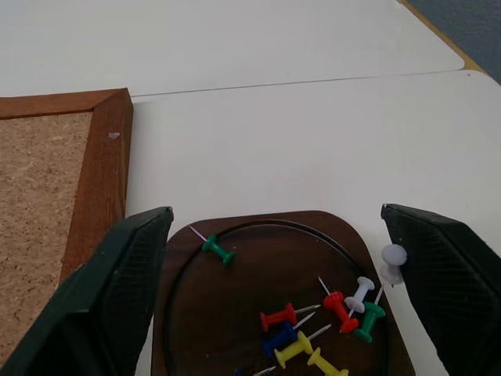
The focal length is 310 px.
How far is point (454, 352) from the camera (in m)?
0.067
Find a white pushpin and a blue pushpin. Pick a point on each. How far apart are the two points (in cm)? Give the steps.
White pushpin: pixel (394, 254), depth ≈ 9.1 cm
Blue pushpin: pixel (287, 334), depth ≈ 13.2 cm
Offset in the image plane ≈ 5.1 cm
Depth offset = 13.2 − 9.1 = 4.1 cm
Total distance = √(offset in the image plane² + depth offset²) = √(5.1² + 4.1²) = 6.5 cm
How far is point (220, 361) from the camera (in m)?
0.126
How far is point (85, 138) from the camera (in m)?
0.179
